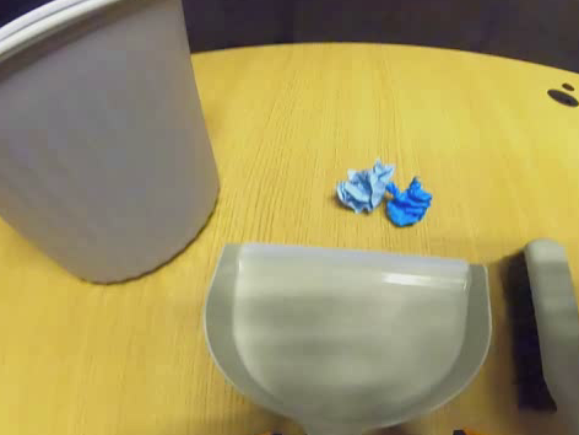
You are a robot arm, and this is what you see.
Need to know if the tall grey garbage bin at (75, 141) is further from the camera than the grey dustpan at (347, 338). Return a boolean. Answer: False
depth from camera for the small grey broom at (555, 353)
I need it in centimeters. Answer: Approx. 20.3 cm
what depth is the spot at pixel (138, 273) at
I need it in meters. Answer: Approx. 0.310 m
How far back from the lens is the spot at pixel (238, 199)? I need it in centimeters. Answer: Approx. 37.5 cm
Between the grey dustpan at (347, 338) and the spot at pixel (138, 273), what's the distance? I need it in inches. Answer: Approx. 7.2 in
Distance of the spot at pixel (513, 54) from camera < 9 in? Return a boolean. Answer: False
